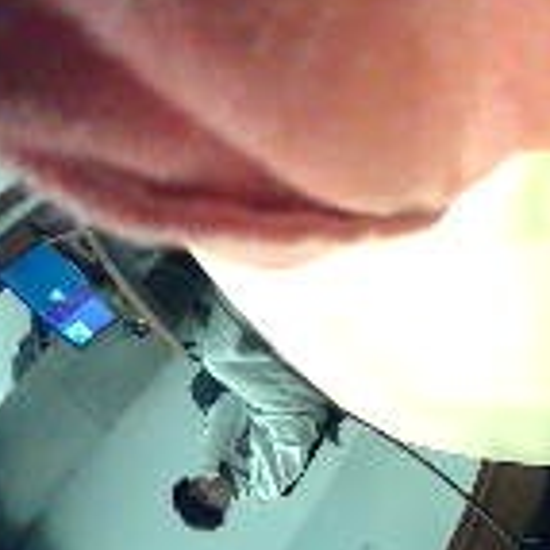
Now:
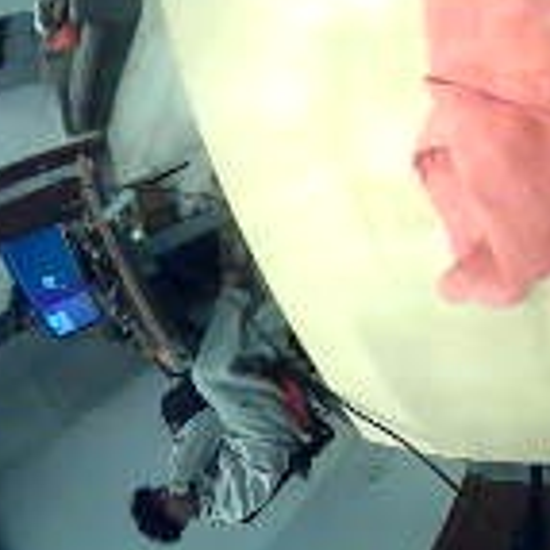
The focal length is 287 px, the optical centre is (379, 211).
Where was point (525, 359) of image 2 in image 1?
[543, 376]
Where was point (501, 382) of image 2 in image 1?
[510, 398]
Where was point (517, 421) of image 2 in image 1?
[535, 431]
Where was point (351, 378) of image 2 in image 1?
[327, 377]
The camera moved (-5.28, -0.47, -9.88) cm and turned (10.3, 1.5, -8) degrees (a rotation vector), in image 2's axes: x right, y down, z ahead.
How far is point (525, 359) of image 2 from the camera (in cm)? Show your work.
Match in image 1: (543, 376)
Lens distortion: too large to triangulate
Depth: about 20.9 cm
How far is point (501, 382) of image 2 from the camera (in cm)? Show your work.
Match in image 1: (510, 398)
Lens distortion: too large to triangulate
Depth: about 22.7 cm
